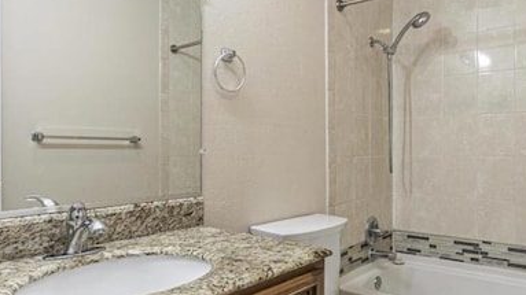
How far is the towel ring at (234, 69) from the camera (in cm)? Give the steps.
Edge pixels: (228, 48), (228, 95)
True size ≈ 17.5 cm
Apparent size = 95 − 48 = 47 px
Focal length ≈ 400 px
Distance = focal length × true size ÷ apparent size = 400 × 17.5 ÷ 47 = 148.9 cm
